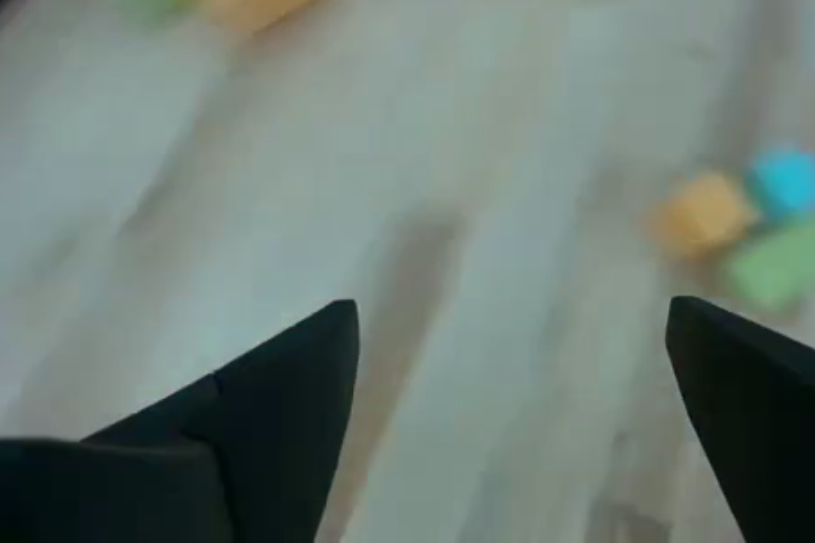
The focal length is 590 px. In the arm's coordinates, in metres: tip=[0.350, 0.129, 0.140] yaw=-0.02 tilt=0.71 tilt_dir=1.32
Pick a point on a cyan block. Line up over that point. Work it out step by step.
Cyan block: pixel (792, 190)
Where the gripper would land: (420, 382)
Error right in the image ≈ 0.170 m
Error up in the image ≈ 0.085 m
Image right, in the arm's axes = (cos(yaw), sin(yaw)) = (cos(-0.02), sin(-0.02)) = (1.000, -0.020)
Image up, in the arm's axes = (-sin(yaw), cos(yaw)) = (0.020, 1.000)
Move = error right * image right + error up * image up = 0.170 * (1.000, -0.020) + 0.085 * (0.020, 1.000) = (0.172, 0.082) m
New position = tip + move = (0.350, 0.129) + (0.172, 0.082) = (0.522, 0.211) m
Length of the move = sqrt(0.172^2 + 0.082^2) = 0.191 m
Lined up to begin with (within 0.02 m)? 0.191 >= 0.02, so no
